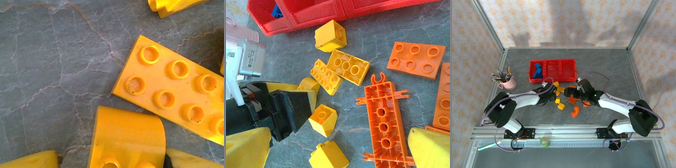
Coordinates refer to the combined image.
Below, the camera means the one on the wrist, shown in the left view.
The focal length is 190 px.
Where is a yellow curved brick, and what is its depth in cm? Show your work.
Location: (124, 146)
Edge pixels: (90, 154), (162, 167)
Size in the image = sqrt((162 - 90)**2 + (167 - 154)**2) = 73 px
True size ~ 3.1 cm
Depth = focal length * true size / size in the image = 190 * 3.1 / 73 = 8.1 cm
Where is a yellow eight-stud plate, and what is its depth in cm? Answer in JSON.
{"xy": [179, 96], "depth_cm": 9.2}
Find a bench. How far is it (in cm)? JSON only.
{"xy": [15, 59], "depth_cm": 9.5}
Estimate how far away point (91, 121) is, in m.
0.10
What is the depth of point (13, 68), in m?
0.10
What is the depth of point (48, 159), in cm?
8.2
